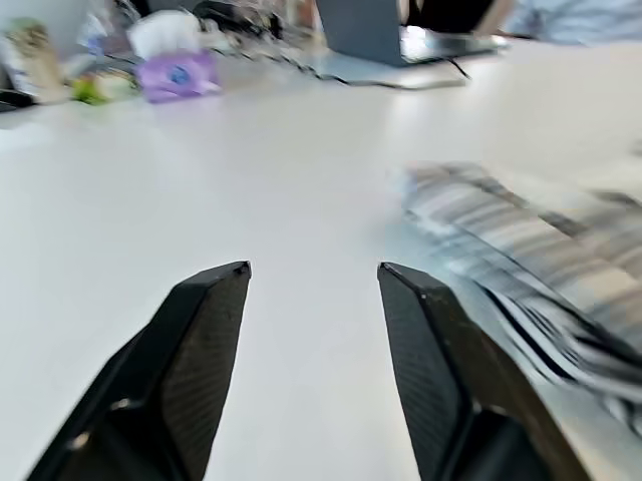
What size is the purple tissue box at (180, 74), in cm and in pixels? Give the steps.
Real size: about 12.5 cm
Edge pixels: (139, 82), (215, 69)
Size in pixels = sqrt((215 - 139)^2 + (82 - 69)^2) = 77 px
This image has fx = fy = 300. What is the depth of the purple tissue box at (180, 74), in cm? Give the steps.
Depth = focal length * real size / size in pixels = 300 * 12.5 / 77 = 48.7 cm
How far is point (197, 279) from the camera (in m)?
0.080
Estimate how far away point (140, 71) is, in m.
0.489
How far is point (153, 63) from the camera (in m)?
0.486
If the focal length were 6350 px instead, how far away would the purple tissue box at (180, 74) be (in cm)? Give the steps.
Depth = focal length * real size / size in pixels = 6350 * 12.5 / 77 = 1030.8 cm
